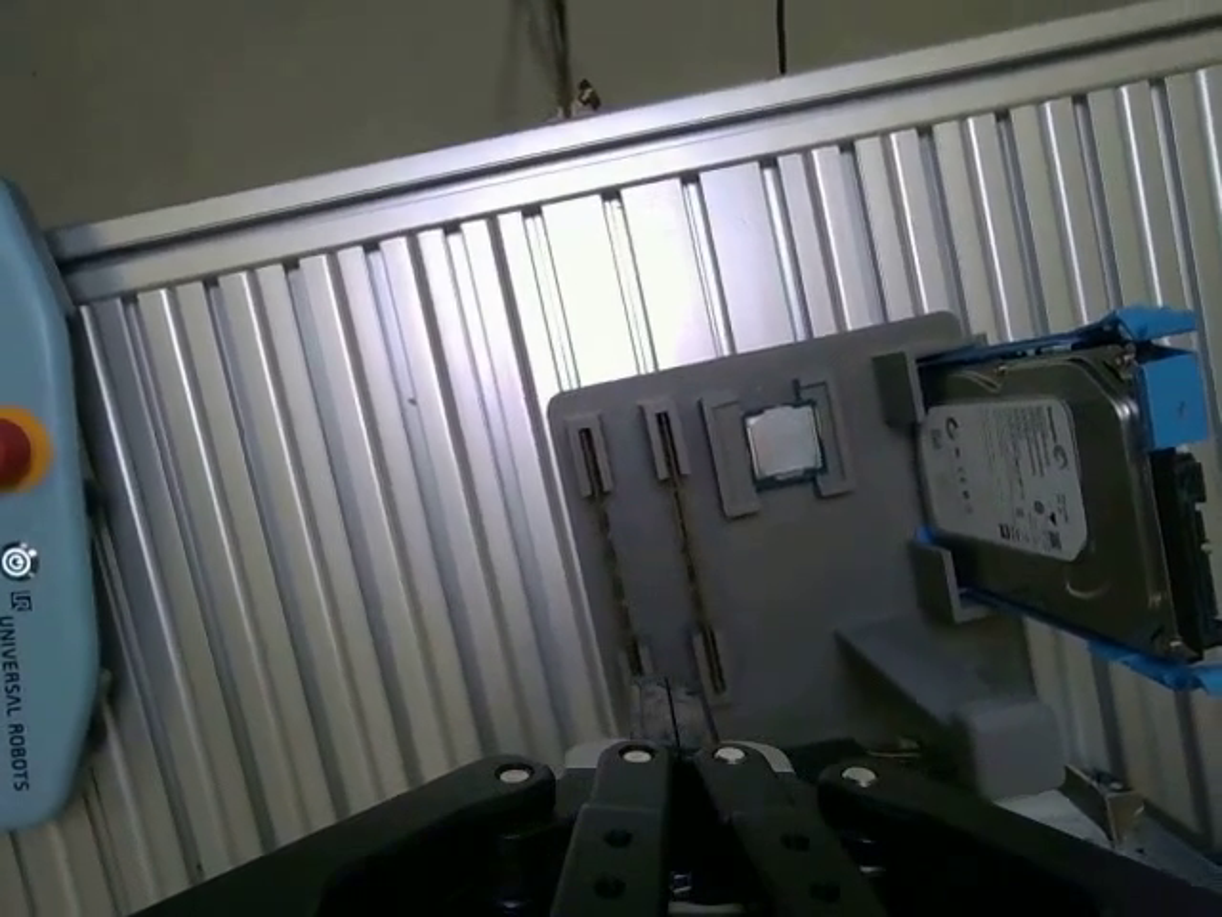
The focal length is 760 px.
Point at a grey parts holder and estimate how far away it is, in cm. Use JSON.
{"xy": [753, 572], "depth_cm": 37.1}
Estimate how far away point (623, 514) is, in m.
0.366
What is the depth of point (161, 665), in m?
0.370
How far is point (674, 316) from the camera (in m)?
0.369
